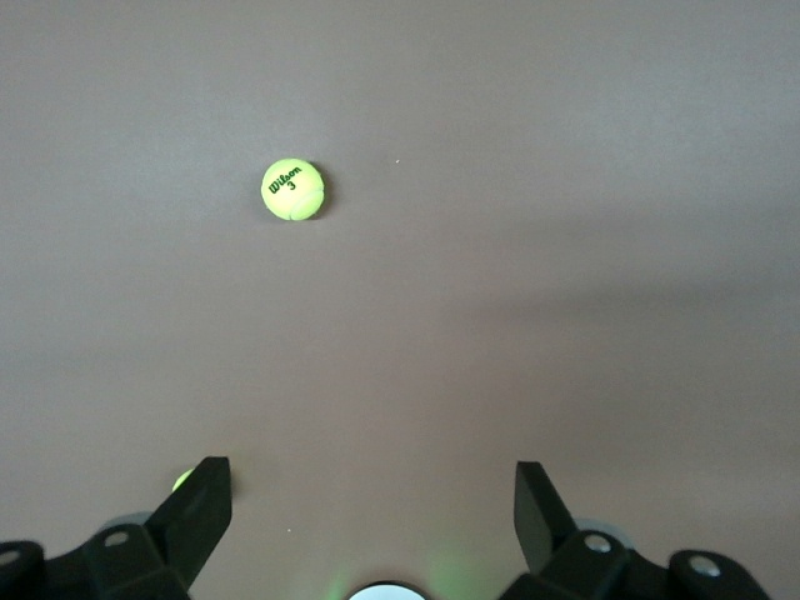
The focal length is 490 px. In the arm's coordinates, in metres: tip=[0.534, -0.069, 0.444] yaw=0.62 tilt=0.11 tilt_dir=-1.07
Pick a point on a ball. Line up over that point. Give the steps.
Ball: at (293, 188)
Spot straight below the gripper: (400, 283)
Offset right in the image ≈ -0.112 m
Offset up in the image ≈ 0.117 m
Image right, in the arm's axes = (cos(yaw), sin(yaw)) = (cos(0.62), sin(0.62)) = (0.814, 0.581)
Image up, in the arm's axes = (-sin(yaw), cos(yaw)) = (-0.581, 0.814)
Move = offset right * image right + offset up * image up = -0.112 * (0.814, 0.581) + 0.117 * (-0.581, 0.814) = (-0.159, 0.030) m
Goal = tip + move = (0.534, -0.069) + (-0.159, 0.030) = (0.375, -0.039) m
Distance to move = sqrt((-0.159)^2 + 0.030^2) = 0.162 m
Lined up to begin with (within 0.02 m)? 0.162 >= 0.02, so no
